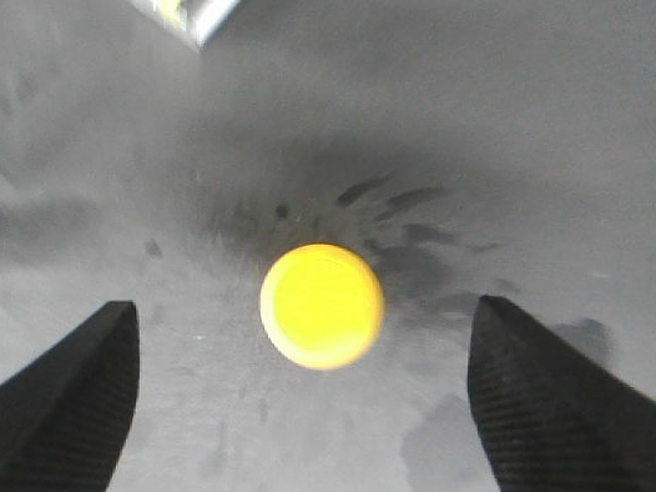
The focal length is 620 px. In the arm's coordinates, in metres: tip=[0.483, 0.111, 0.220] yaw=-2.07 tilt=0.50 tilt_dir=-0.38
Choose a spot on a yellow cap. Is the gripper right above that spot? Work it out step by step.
Yellow cap: pixel (321, 291)
Going straight down, the gripper lands at: (314, 315)
Offset right in the image ≈ 0.002 m
Offset up in the image ≈ 0.007 m
Image right, in the arm's axes = (cos(yaw), sin(yaw)) = (cos(-2.07), sin(-2.07)) = (-0.479, -0.878)
Image up, in the arm's axes = (-sin(yaw), cos(yaw)) = (0.878, -0.479)
Move = offset right × image right + offset up × image up = 0.002 × (-0.479, -0.878) + 0.007 × (0.878, -0.479) = (0.005, -0.005) m
Goal = tip + move = (0.483, 0.111) + (0.005, -0.005) = (0.488, 0.106) m
Distance to move = √(0.005² + (-0.005)²) = 0.007 m
Lined up (within 0.02 m)? 0.007 < 0.02, so yes
